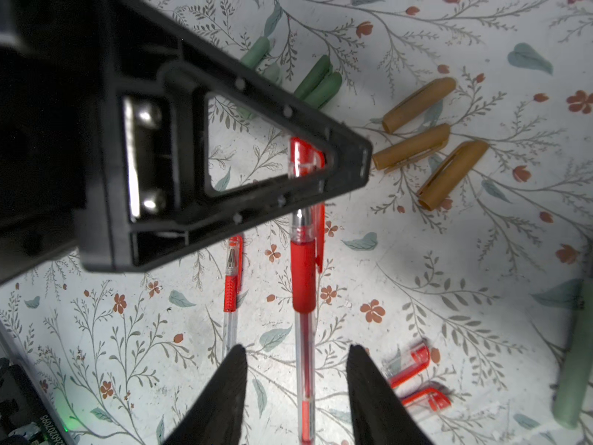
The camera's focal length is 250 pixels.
Measure the sideways offset of the red grip at column 231, row 280 from the jaws. Give it in cm.
left: 6.2
How far forward until the jaws are level with the red grip at column 231, row 280 in cm? Just the number.
11.0
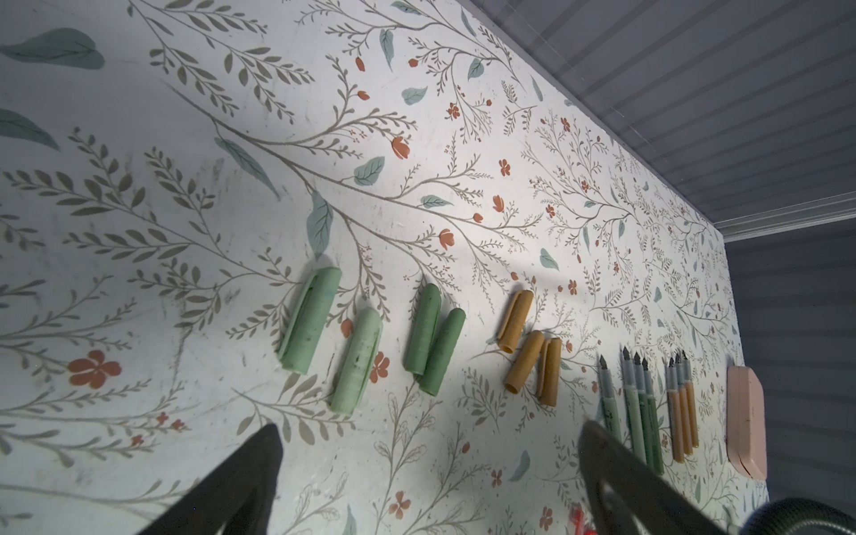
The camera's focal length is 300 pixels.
Measure the sideways offset of the pen cap at column 304, row 329 from the jaws. Give it in cm.
left: 6.6
How far forward until the jaws are level with the pen cap at column 304, row 329 in cm? Just the number.
6.7
